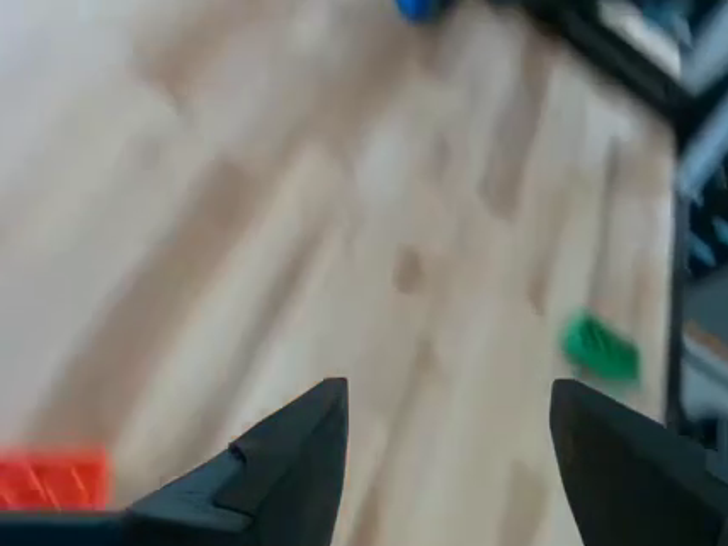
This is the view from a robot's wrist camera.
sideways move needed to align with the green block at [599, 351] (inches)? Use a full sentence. To be in line with the green block at [599, 351], the fingertips should slide 5.4 in to the right.
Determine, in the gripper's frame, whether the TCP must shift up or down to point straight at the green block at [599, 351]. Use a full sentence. In the gripper frame, the vertical direction toward the green block at [599, 351] is down.
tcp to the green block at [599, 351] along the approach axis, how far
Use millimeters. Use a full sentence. Moving straight along its axis, the tool tip reaches the level of the green block at [599, 351] after 293 mm.
